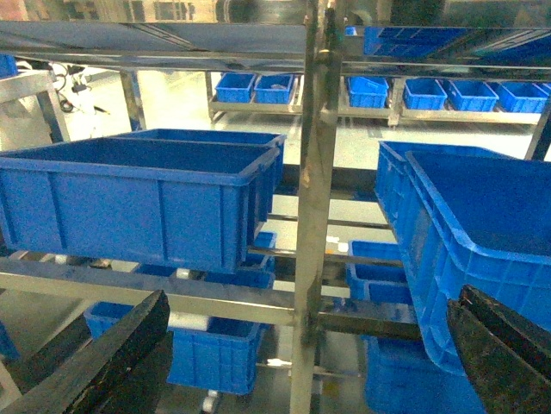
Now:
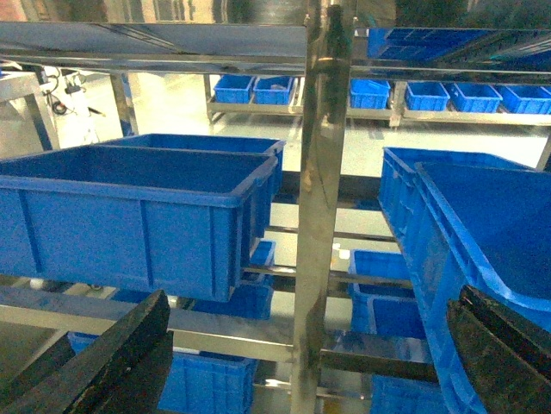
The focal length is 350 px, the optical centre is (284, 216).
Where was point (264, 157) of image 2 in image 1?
[267, 147]
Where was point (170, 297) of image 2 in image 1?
[182, 270]
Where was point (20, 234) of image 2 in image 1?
[47, 213]
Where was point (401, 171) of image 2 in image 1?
[394, 161]
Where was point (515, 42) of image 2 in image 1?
[486, 39]
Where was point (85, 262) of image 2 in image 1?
[106, 239]
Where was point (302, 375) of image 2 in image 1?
[302, 340]
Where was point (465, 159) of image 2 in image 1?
[456, 151]
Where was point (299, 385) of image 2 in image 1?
[300, 348]
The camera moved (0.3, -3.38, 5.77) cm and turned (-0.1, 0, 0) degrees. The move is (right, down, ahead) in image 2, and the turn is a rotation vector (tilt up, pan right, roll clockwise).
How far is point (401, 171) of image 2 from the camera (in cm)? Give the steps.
Same point in image 1: (394, 161)
Lens distortion: small
Corrected for the turn = (394, 161) rotated by (0.1, 0, 0) degrees = (394, 160)
Disparity in y = 160 − 171 = -11 px
Pixels from centre = 160 − 216 = -56 px
Depth = (focal length × move down − pixels from centre × move ahead) ÷ disparity = (350 × (-3.38) − (-56) × 5.77) ÷ (-11) = (-1183 − (-323.12)) ÷ (-11) = -859.88 ÷ (-11) = 78.2 cm
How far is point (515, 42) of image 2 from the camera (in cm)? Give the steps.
Same point in image 1: (486, 39)
Lens distortion: small
Corrected for the turn = (486, 39) rotated by (0.1, 0, 0) degrees = (486, 38)
Disparity in x = 486 − 515 = -29 px
Pixels from centre = 486 − 284 = 202 px
Depth = (focal length × move right − pixels from centre × move ahead) ÷ disparity = (350 × 0.3 − 202 × 5.77) ÷ (-29) = (105 − 1165.54) ÷ (-29) = -1060.54 ÷ (-29) = 36.6 cm
